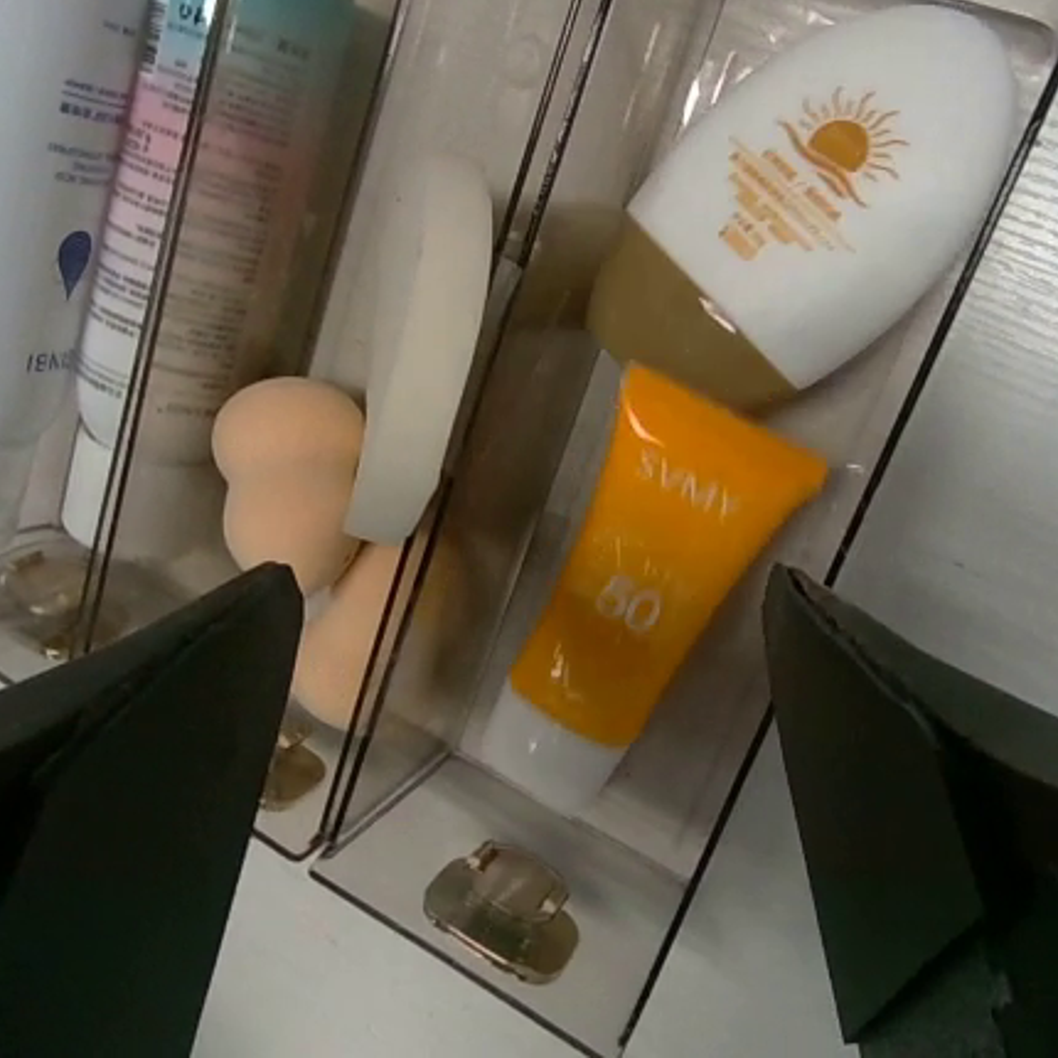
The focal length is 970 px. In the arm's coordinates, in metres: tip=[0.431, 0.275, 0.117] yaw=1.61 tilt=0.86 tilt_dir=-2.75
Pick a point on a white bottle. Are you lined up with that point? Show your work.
White bottle: at (842, 173)
Going straight down, the gripper lands at: (651, 532)
Gap right in the image: about 0.037 m
Gap up in the image: about 0.074 m
Image right, in the arm's axes = (cos(yaw), sin(yaw)) = (cos(1.61), sin(1.61)) = (-0.039, 0.999)
Image up, in the arm's axes = (-sin(yaw), cos(yaw)) = (-0.999, -0.039)
Move = gap right * image right + gap up * image up = 0.037 * (-0.039, 0.999) + 0.074 * (-0.999, -0.039) = (-0.075, 0.034) m
Goal = tip + move = (0.431, 0.275) + (-0.075, 0.034) = (0.356, 0.309) m
Distance to move = sqrt((-0.075)^2 + 0.034^2) = 0.082 m
Lined up (within 0.02 m)? 0.082 >= 0.02, so no
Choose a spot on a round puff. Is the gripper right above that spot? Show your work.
Round puff: at (429, 345)
Going straight down, the gripper lands at: (651, 532)
Gap right in the image: about -0.029 m
Gap up in the image: about 0.038 m
Image right, in the arm's axes = (cos(yaw), sin(yaw)) = (cos(1.61), sin(1.61)) = (-0.039, 0.999)
Image up, in the arm's axes = (-sin(yaw), cos(yaw)) = (-0.999, -0.039)
Move = gap right * image right + gap up * image up = -0.029 * (-0.039, 0.999) + 0.038 * (-0.999, -0.039) = (-0.037, -0.030) m
Goal = tip + move = (0.431, 0.275) + (-0.037, -0.030) = (0.394, 0.245) m
Distance to move = sqrt((-0.037)^2 + (-0.030)^2) = 0.048 m
Lined up (within 0.02 m)? 0.048 >= 0.02, so no
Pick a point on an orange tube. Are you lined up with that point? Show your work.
Orange tube: at (658, 576)
Going straight down, the gripper lands at: (651, 532)
Gap right in the image: about 0.001 m
Gap up in the image: about -0.010 m
Image right, in the arm's axes = (cos(yaw), sin(yaw)) = (cos(1.61), sin(1.61)) = (-0.039, 0.999)
Image up, in the arm's axes = (-sin(yaw), cos(yaw)) = (-0.999, -0.039)
Move = gap right * image right + gap up * image up = 0.001 * (-0.039, 0.999) + (-0.010) * (-0.999, -0.039) = (0.010, 0.001) m
Goal = tip + move = (0.431, 0.275) + (0.010, 0.001) = (0.441, 0.276) m
Distance to move = sqrt(0.010^2 + 0.001^2) = 0.010 m
Lined up (within 0.02 m)? 0.010 < 0.02, so yes
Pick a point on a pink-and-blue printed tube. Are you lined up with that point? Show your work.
Pink-and-blue printed tube: at (190, 195)
Going straight down, the gripper lands at: (651, 532)
Gap right in the image: about -0.109 m
Gap up in the image: about 0.075 m
Image right, in the arm's axes = (cos(yaw), sin(yaw)) = (cos(1.61), sin(1.61)) = (-0.039, 0.999)
Image up, in the arm's axes = (-sin(yaw), cos(yaw)) = (-0.999, -0.039)
Move = gap right * image right + gap up * image up = -0.109 * (-0.039, 0.999) + 0.075 * (-0.999, -0.039) = (-0.071, -0.112) m
Goal = tip + move = (0.431, 0.275) + (-0.071, -0.112) = (0.360, 0.163) m
Distance to move = sqrt((-0.071)^2 + (-0.112)^2) = 0.133 m
Lined up (within 0.02 m)? 0.133 >= 0.02, so no
